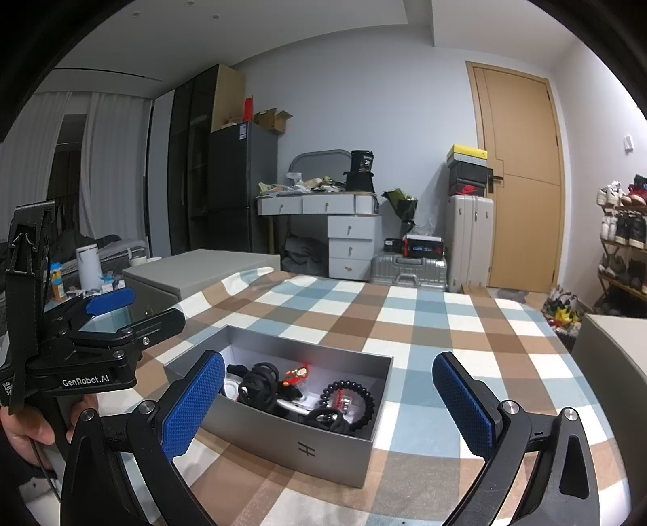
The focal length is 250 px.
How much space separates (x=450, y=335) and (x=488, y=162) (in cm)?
203.1

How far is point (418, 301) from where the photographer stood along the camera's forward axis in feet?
1.630

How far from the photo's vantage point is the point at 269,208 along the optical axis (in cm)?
190.8

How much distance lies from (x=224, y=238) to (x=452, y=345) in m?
2.170

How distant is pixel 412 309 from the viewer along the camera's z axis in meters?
0.457

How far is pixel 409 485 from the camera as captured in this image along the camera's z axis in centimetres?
13.3

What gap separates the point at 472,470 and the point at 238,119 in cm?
279.5

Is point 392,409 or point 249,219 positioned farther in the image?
point 249,219

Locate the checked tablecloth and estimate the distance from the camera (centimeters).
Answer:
(425, 324), 39.8 centimeters

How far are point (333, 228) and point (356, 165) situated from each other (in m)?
0.493

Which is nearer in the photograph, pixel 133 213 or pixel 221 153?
pixel 221 153

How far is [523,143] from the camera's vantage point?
1431mm

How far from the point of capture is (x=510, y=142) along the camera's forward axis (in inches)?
58.48

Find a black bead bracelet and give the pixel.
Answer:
[350,405]

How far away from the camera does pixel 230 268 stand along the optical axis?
591 mm

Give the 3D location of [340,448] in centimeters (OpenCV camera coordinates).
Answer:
(0.7, 10.1, 12.6)

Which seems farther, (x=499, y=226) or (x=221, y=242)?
(x=221, y=242)

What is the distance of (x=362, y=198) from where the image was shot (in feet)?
5.501

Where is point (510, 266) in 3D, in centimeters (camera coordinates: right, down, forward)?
(159.7, -12.5, 178.3)
